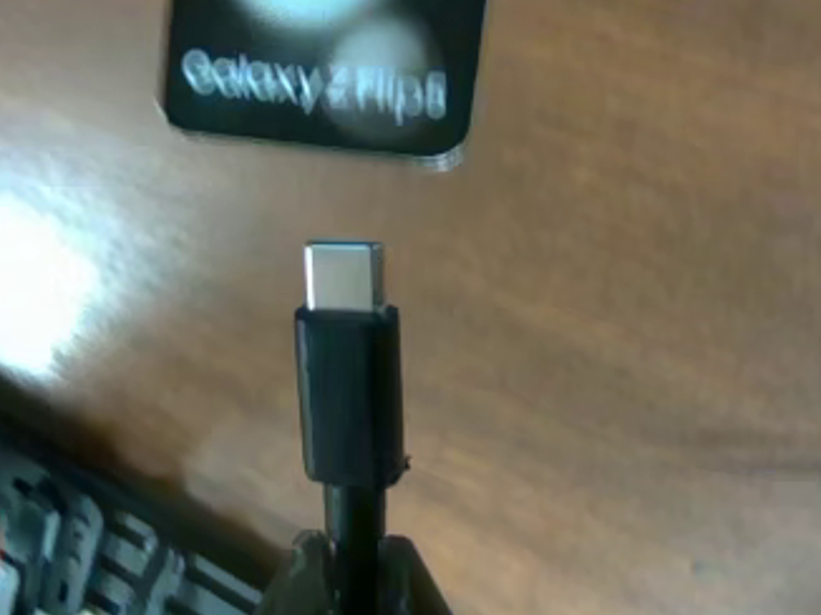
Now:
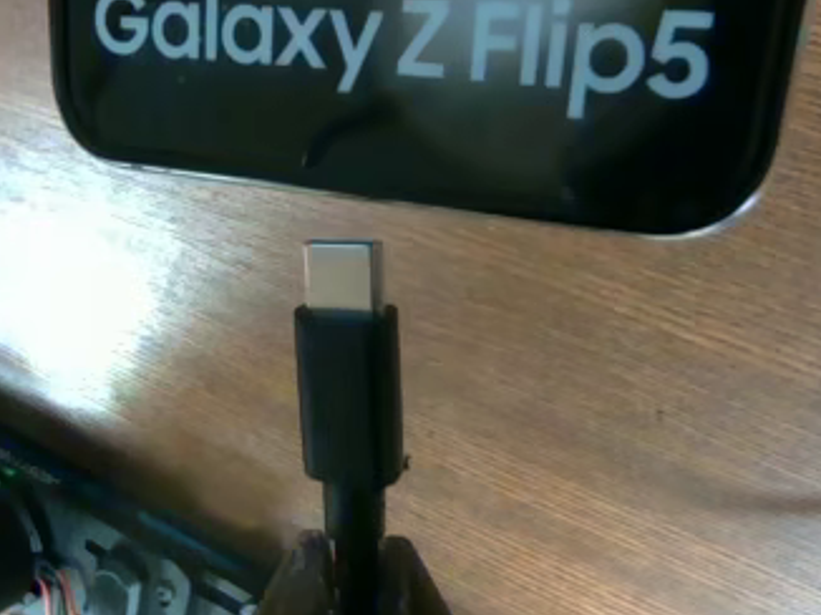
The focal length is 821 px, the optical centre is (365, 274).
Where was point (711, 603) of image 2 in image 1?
[534, 540]
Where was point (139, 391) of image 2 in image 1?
[76, 352]
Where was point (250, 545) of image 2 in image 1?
[160, 491]
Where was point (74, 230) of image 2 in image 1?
[32, 208]
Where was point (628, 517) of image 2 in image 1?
[472, 466]
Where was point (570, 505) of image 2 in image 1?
[427, 455]
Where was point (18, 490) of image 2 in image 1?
out of view
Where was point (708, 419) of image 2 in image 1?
[536, 383]
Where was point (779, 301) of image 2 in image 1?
[591, 287]
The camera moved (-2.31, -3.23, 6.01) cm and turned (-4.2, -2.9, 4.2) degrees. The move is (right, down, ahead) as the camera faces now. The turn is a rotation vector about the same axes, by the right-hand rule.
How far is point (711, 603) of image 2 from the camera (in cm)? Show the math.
Match in image 1: (534, 540)
Lens distortion: small
Corrected for the turn = (534, 540) rotated by (4.2, 2.9, -4.2) degrees = (591, 463)
Disparity in y = 463 - 603 = -140 px
Pixels from centre = 463 - 274 = 189 px
Depth = (focal length * move down - pixels from centre * move ahead) / disparity = (821 * (-3.23) - 189 * 6.01) / (-140) = (-2651.83 - 1135.89) / (-140) = -3787.72 / (-140) = 27.1 cm
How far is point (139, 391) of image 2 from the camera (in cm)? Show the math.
Match in image 1: (76, 352)
Lens distortion: small
Corrected for the turn = (76, 352) rotated by (4.2, 2.9, -4.2) degrees = (127, 310)
Disparity in y = 310 - 391 = -81 px
Pixels from centre = 310 - 274 = 36 px
Depth = (focal length * move down - pixels from centre * move ahead) / disparity = (821 * (-3.23) - 36 * 6.01) / (-81) = (-2651.83 - 216.36) / (-81) = -2868.19 / (-81) = 35.4 cm
